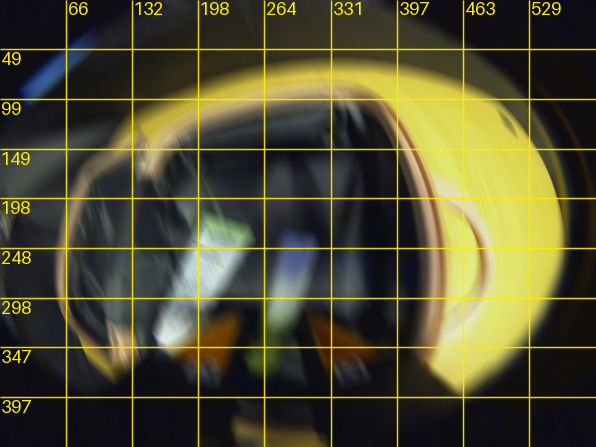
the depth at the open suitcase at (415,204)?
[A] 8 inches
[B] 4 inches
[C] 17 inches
[B] 4 inches

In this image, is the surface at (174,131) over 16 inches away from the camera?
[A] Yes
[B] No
[B] No

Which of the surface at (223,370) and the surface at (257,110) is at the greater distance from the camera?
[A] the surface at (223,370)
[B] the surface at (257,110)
[B] the surface at (257,110)

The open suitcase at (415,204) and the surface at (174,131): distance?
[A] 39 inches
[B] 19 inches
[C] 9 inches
[C] 9 inches

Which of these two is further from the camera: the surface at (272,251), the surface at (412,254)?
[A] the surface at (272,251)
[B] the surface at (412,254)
[A] the surface at (272,251)

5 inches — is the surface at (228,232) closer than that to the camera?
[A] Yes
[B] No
[B] No

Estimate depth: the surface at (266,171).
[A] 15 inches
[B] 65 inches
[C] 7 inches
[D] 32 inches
[C] 7 inches

